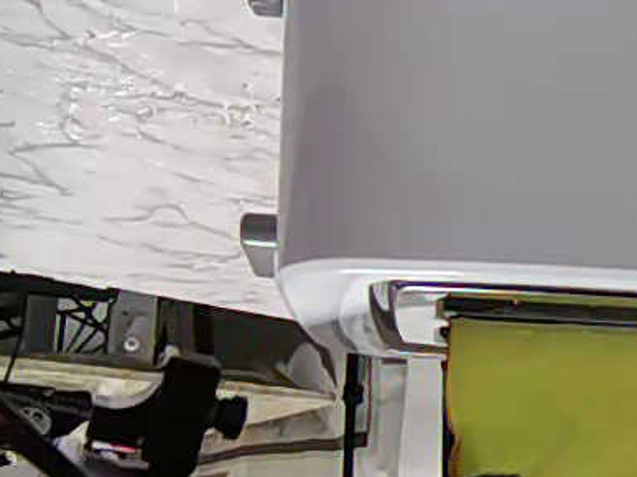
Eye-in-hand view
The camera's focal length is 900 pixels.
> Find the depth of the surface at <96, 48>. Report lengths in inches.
around 20.9 in
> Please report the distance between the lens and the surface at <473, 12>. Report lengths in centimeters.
around 26.6 cm
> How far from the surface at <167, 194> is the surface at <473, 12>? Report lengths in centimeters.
around 48.9 cm
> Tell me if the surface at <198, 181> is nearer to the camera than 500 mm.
no
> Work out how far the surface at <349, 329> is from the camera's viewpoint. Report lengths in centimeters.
around 33.7 cm
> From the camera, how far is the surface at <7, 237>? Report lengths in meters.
around 0.883 m
